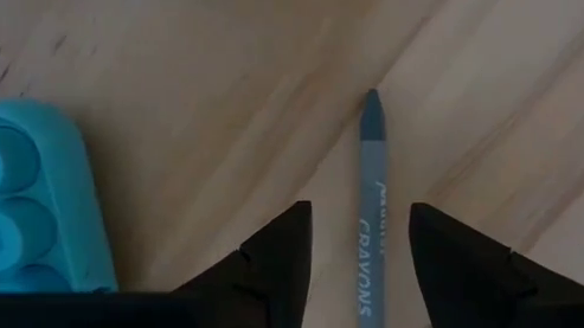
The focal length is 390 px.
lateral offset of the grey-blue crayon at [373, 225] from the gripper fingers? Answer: right 2 mm
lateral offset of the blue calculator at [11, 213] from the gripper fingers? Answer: left 90 mm
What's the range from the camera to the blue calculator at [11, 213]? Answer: around 95 mm
